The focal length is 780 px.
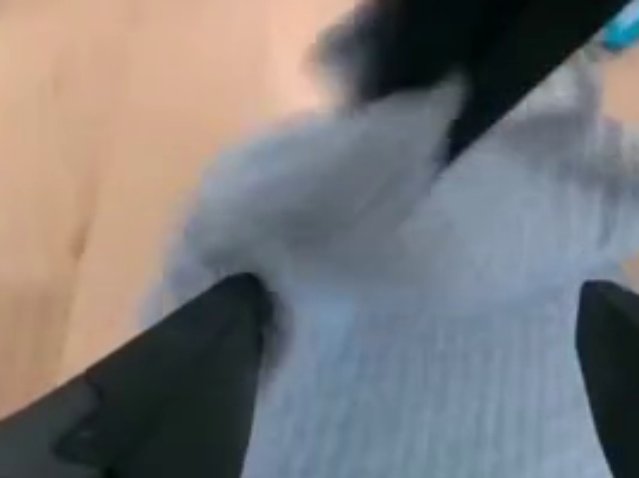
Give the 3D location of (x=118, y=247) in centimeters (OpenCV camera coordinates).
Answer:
(-5.2, 0.2, 20.7)

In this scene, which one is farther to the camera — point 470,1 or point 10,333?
point 10,333

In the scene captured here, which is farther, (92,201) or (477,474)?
(92,201)

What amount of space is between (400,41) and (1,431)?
0.212 feet

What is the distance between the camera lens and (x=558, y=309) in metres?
0.225

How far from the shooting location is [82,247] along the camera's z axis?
0.205m

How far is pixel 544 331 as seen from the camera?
0.218 m

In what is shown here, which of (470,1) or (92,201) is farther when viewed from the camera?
(92,201)

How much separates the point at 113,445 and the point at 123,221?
0.156 m

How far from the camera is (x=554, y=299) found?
0.741ft

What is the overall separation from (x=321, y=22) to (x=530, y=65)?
0.710ft

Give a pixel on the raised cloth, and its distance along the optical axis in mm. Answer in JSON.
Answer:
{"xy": [424, 450], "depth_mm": 186}

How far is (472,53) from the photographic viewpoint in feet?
0.326

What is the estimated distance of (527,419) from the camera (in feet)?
0.648

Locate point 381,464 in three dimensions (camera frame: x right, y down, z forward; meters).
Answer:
(0.014, 0.051, 0.181)

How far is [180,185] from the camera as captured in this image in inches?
8.98

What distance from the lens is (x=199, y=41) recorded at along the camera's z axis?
27.8 centimetres

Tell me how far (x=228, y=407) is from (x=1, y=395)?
100 millimetres
